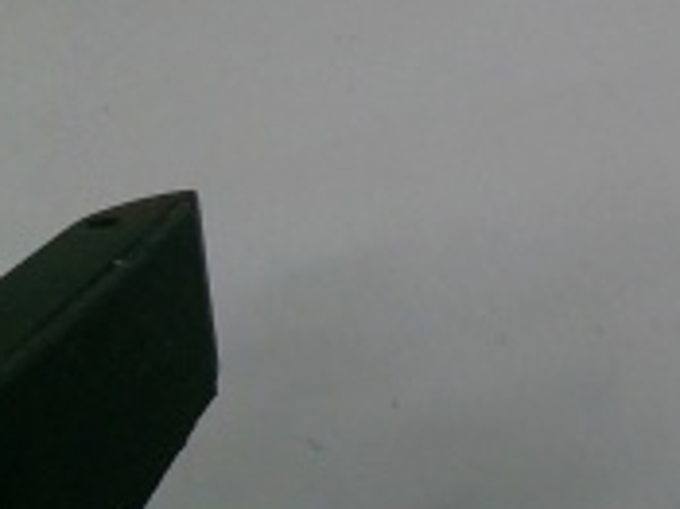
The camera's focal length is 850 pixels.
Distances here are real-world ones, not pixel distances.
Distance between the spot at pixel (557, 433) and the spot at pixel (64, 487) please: ~4 in
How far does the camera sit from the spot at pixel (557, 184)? ~7 in
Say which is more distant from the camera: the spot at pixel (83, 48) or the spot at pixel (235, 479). the spot at pixel (83, 48)
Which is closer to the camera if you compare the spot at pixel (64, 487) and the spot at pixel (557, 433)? the spot at pixel (64, 487)
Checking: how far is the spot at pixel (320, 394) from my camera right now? ~6 in
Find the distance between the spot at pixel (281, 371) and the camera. ~6 in
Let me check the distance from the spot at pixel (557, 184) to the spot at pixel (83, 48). ~4 in
